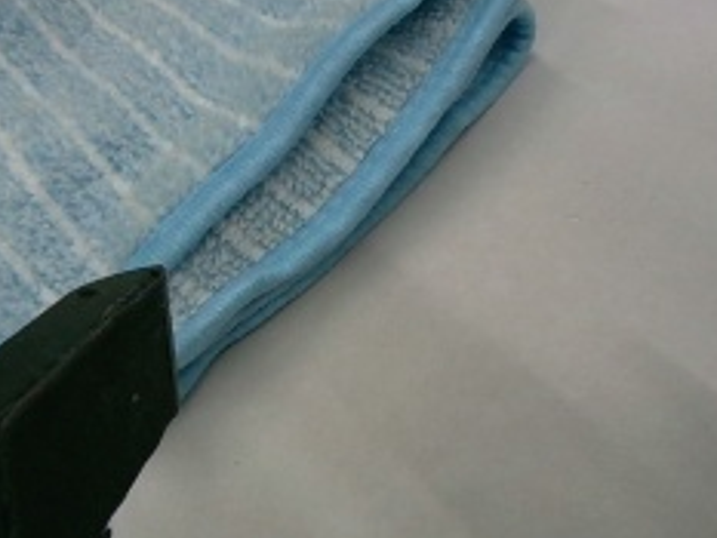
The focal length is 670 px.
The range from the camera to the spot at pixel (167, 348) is 4 inches.
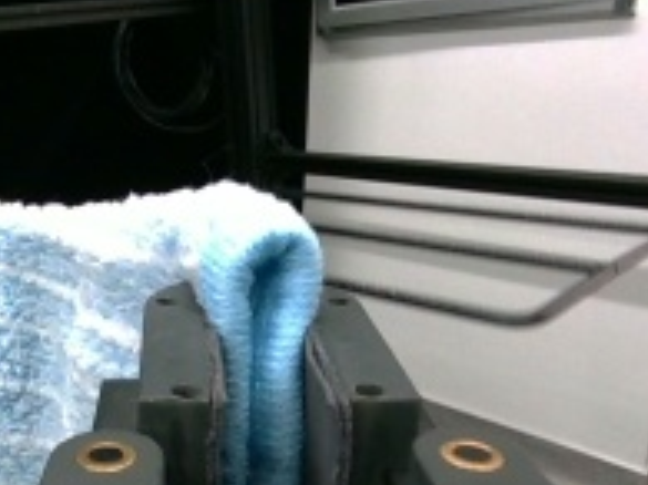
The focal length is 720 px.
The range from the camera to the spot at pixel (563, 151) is 55 inches.
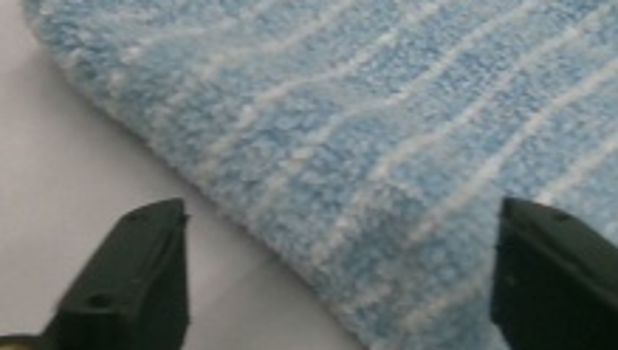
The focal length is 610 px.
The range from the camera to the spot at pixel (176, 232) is 3 inches.
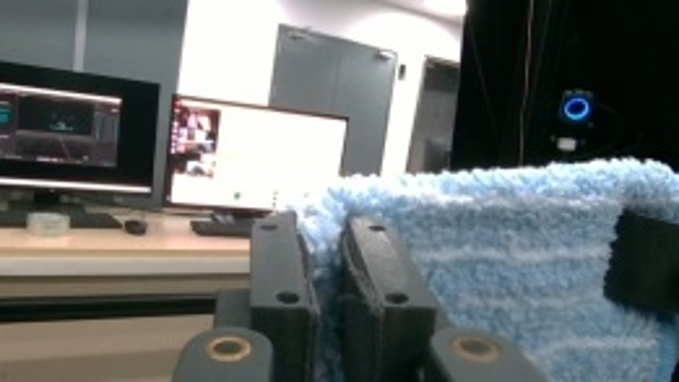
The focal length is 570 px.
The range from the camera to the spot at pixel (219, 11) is 155 inches.
